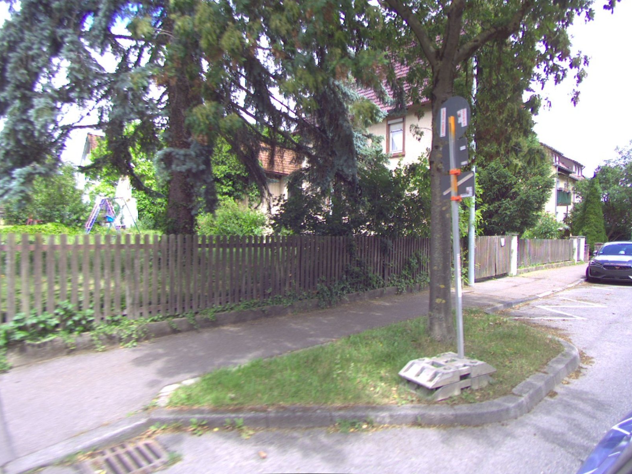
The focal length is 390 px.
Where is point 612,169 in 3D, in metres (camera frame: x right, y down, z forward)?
(21.50, -4.70, 28.76)

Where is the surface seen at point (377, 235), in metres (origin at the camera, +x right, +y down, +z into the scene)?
(1.34, -0.04, 8.55)

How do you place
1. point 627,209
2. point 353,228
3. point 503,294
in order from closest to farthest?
point 353,228
point 503,294
point 627,209

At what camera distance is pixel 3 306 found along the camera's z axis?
181 inches

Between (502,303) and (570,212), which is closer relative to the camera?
(502,303)

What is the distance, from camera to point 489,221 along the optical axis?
50.5 ft

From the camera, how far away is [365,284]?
821 cm

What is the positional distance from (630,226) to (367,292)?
35.0 meters

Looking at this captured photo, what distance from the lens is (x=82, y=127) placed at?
743cm

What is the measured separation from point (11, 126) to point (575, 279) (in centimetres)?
1551

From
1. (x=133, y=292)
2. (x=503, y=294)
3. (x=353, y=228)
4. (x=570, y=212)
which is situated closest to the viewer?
(x=133, y=292)

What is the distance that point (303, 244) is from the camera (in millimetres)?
6897

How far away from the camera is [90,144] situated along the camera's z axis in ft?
19.5

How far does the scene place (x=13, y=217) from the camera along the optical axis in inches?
865

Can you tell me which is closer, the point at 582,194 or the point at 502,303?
the point at 502,303

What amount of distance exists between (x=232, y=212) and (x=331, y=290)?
11.2 m

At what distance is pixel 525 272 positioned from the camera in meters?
15.0

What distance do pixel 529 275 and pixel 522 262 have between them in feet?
4.34

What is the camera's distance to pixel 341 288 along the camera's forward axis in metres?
7.61

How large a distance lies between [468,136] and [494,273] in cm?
1139

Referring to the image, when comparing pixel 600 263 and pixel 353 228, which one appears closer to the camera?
pixel 353 228

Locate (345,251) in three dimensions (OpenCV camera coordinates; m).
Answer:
(0.59, 0.28, 7.77)

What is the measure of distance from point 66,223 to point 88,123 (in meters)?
17.0
